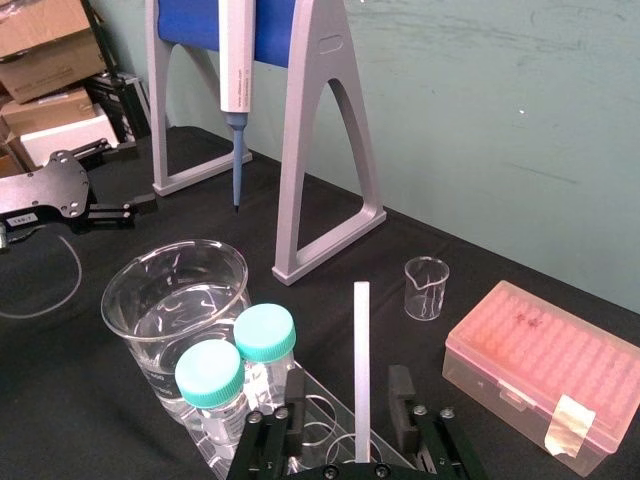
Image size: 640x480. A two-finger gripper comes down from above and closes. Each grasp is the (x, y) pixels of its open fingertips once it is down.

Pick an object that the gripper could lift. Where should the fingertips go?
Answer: [[329, 378], [394, 380]]

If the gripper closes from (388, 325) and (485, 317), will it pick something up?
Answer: No

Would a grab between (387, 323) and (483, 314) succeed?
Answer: No

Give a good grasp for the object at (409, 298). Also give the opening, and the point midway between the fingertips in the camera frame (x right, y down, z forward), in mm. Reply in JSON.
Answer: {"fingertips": [[391, 289], [456, 299]], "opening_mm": 60, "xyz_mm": [94, 45, 371]}

